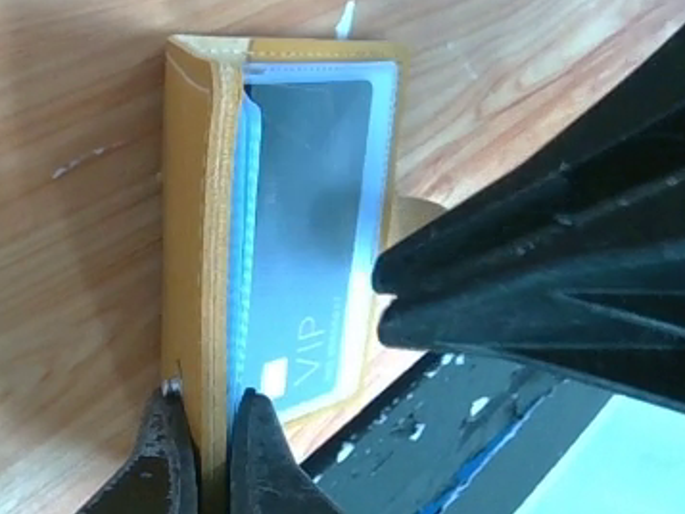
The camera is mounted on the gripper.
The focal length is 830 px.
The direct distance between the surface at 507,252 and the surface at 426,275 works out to 0.019 m.
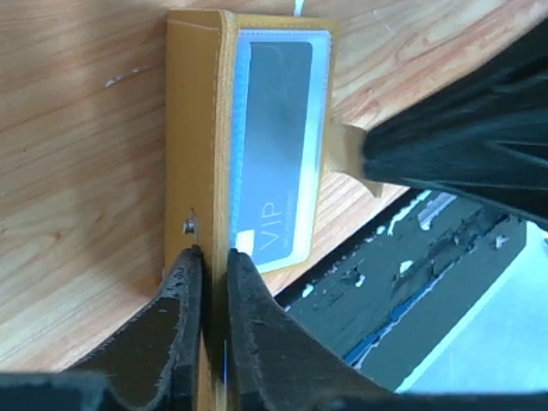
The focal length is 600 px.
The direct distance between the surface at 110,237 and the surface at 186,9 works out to 0.077 m.
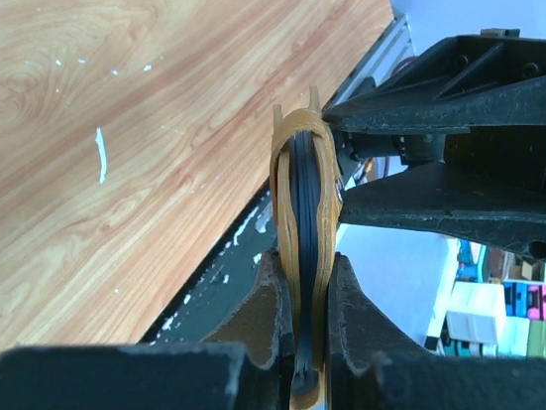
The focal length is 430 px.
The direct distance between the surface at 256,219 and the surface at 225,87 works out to 0.118 m.
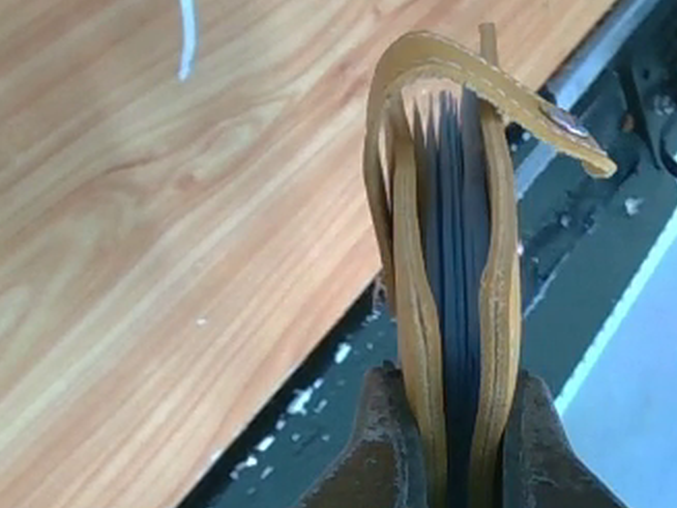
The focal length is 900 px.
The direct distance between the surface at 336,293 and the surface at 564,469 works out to 0.213 m.
